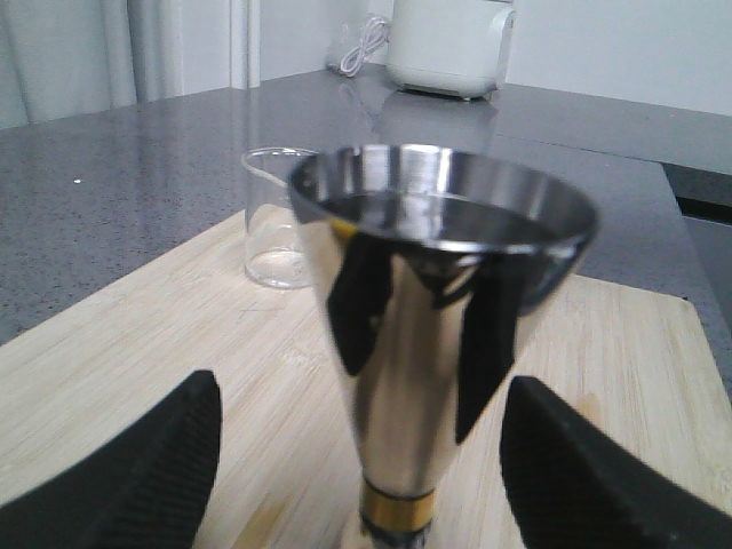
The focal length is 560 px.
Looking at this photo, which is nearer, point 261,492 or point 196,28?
point 261,492

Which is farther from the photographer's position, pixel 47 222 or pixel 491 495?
pixel 47 222

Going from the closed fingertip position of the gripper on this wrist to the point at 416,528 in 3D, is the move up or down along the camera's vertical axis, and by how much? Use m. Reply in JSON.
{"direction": "down", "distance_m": 0.021}

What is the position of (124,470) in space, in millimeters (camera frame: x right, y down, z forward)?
(-32, 29, 76)

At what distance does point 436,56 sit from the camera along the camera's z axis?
0.962m

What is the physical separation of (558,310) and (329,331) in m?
0.233

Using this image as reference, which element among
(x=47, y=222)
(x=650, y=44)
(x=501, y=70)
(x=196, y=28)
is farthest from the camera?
(x=650, y=44)

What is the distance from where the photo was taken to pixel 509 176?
10.3cm

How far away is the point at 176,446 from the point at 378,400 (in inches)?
1.25

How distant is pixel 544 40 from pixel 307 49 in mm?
517

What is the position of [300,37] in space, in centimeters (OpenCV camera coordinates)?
(-12.4, -39.9, 105.3)

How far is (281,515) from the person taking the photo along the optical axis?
0.535ft

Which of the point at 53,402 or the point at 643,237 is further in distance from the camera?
the point at 643,237

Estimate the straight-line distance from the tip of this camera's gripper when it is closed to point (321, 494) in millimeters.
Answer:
69

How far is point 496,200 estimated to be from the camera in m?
0.105

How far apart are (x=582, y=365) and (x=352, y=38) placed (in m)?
1.016

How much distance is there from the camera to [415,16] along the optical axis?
95.4cm

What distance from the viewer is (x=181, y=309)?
0.258 metres

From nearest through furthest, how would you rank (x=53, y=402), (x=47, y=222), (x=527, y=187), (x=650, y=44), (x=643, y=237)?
1. (x=527, y=187)
2. (x=53, y=402)
3. (x=47, y=222)
4. (x=643, y=237)
5. (x=650, y=44)

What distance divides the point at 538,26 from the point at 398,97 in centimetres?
45.5

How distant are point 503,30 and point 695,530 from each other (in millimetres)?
996

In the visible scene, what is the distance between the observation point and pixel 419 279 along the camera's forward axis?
0.071 meters

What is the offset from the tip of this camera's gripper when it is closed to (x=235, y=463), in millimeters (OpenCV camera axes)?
(-41, 34, 62)

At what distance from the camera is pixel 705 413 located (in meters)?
0.232

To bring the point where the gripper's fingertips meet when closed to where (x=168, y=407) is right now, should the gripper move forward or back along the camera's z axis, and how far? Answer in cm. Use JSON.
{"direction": "back", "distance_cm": 2.2}

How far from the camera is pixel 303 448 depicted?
18.6 centimetres

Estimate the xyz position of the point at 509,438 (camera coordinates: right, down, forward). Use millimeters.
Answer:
(28, 37, 112)
